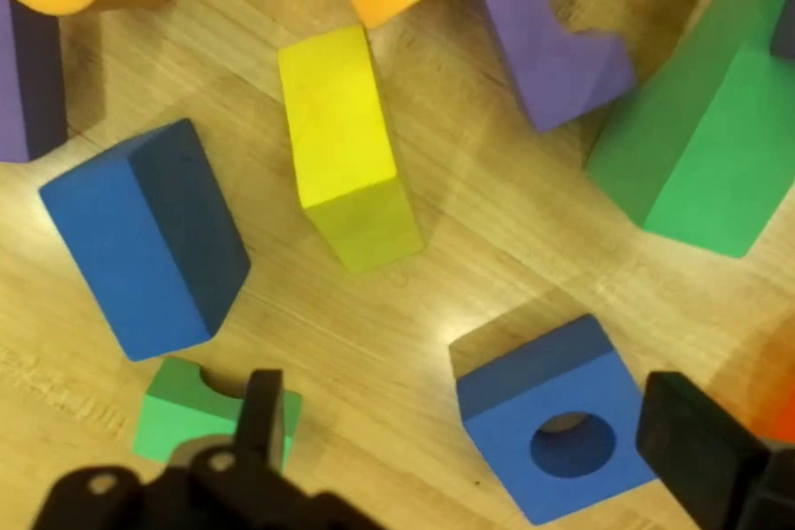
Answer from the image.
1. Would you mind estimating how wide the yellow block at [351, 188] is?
3.8cm.
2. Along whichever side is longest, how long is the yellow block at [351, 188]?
10.1cm.
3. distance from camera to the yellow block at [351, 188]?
24.3cm.
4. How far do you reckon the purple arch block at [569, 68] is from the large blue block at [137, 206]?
15.9cm.
